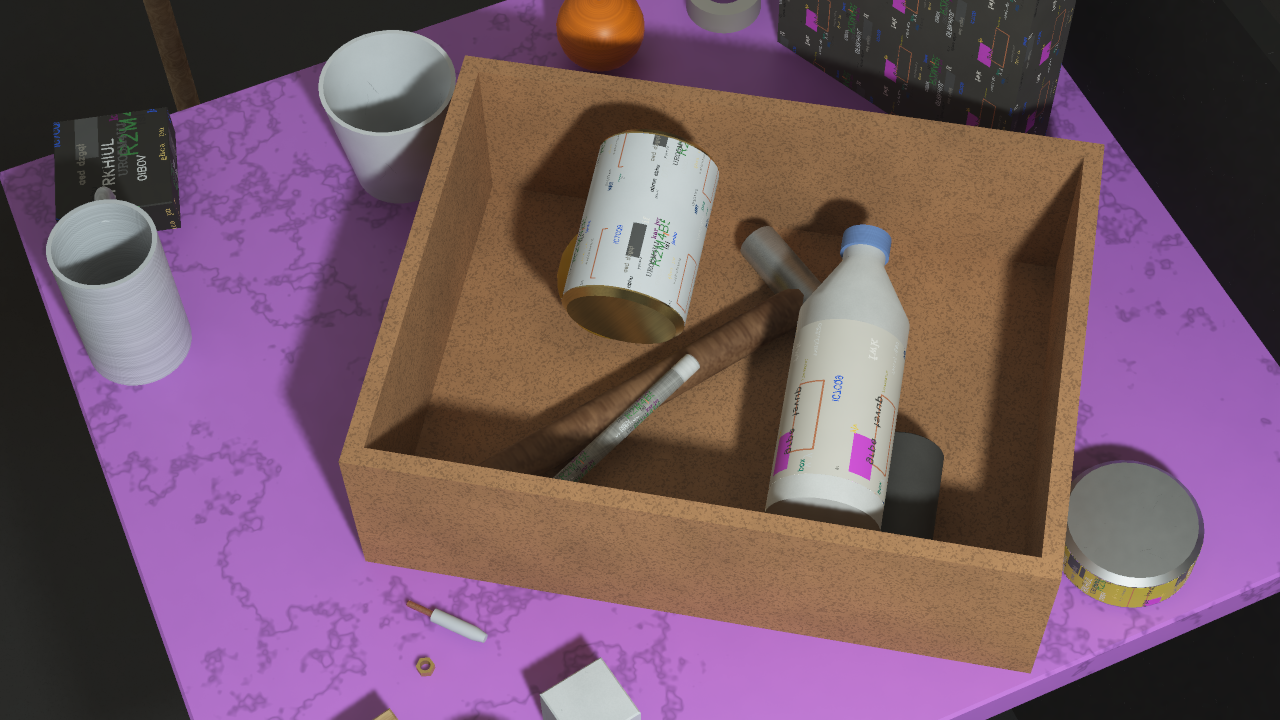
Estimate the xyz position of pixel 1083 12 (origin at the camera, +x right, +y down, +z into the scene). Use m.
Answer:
(0.297, -0.232, 1.433)

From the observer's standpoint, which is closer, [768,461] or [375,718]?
[375,718]

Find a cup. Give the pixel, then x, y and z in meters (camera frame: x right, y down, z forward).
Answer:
[389,100], at (-0.169, -0.175, 1.443)

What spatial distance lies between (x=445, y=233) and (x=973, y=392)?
345 mm

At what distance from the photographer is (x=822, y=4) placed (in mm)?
1438

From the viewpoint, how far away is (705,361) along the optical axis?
4.374ft

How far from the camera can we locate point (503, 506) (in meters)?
1.20

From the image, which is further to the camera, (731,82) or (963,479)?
(731,82)

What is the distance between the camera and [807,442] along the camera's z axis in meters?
1.22

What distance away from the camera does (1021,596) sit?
3.829 feet

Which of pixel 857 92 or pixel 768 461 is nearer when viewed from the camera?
pixel 768 461

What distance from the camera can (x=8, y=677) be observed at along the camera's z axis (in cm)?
214.4

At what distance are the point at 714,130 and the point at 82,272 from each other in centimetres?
40.6

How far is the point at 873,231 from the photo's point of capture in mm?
1304

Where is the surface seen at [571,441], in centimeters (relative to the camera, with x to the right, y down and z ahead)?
(-4.2, 5.0, 130.5)

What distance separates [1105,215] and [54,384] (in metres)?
1.32

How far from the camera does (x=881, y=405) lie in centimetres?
123.4

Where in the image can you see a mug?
(129, 310)

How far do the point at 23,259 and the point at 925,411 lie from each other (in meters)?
1.40
